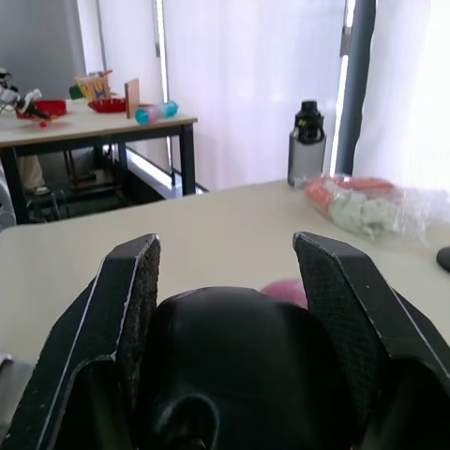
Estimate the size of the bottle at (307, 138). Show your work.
Actual size ~ 20.6 cm
Edges: (303, 185), (311, 100)
Size in pixels = sqrt((311 - 303)**2 + (185 - 100)**2) = 85 px
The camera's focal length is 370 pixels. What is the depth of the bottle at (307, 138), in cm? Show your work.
Distance from the camera = focal length * actual size / size in pixels = 370 * 20.6 / 85 = 89.7 cm
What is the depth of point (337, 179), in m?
0.801
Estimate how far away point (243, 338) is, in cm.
7.0
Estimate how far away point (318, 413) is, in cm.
6.2
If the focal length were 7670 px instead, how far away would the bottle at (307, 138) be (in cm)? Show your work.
Distance from the camera = focal length * actual size / size in pixels = 7670 * 20.6 / 85 = 1858.8 cm
